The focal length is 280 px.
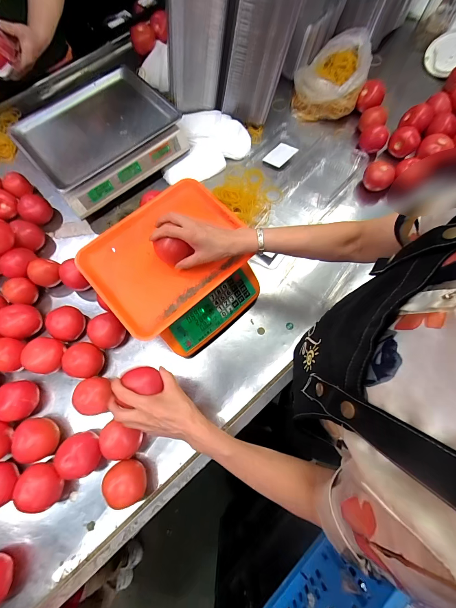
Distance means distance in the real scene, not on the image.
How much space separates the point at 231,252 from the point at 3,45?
0.695m

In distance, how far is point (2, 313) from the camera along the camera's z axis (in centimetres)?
56.5

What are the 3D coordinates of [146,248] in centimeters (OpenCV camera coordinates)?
(-16.0, -10.9, 53.9)

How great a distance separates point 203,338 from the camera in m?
0.571

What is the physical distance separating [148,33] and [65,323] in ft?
3.091

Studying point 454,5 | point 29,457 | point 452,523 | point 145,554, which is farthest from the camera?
point 145,554

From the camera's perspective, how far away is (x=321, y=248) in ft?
1.559

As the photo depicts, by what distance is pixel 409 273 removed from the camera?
0.911ft

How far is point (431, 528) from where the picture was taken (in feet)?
0.532

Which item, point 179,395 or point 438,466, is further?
point 179,395

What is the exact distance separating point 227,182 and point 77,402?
620 millimetres

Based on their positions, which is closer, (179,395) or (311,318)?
(179,395)

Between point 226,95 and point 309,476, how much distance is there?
874mm

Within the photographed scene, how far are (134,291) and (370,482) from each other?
451 millimetres

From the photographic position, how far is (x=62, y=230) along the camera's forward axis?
0.691 metres

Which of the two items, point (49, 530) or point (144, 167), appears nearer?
point (49, 530)

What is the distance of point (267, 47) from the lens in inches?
23.24

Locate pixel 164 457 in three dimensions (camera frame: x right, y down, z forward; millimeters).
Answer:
(-124, 298, 535)

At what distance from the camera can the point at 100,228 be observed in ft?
2.316

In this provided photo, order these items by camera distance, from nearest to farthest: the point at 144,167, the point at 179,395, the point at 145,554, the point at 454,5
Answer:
the point at 179,395, the point at 144,167, the point at 454,5, the point at 145,554

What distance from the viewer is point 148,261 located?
53.7cm

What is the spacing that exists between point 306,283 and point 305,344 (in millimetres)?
218

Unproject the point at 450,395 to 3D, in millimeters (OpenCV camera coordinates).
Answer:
(153, 63, 189)
